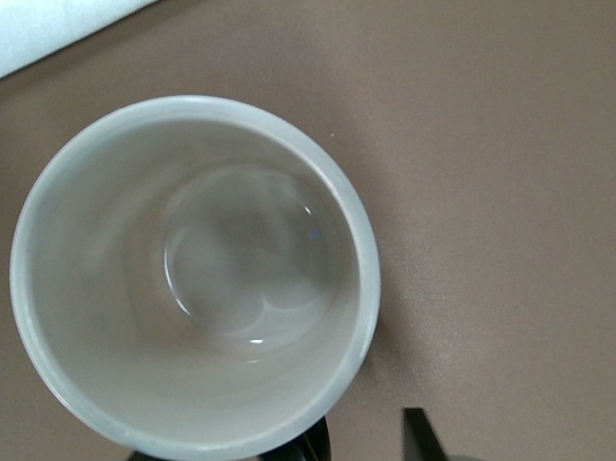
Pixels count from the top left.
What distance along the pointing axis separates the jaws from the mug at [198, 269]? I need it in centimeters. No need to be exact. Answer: 4
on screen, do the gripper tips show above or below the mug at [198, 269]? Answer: below
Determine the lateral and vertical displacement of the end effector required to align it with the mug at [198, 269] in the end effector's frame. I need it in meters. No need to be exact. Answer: 0.05 to the left; 0.05 up
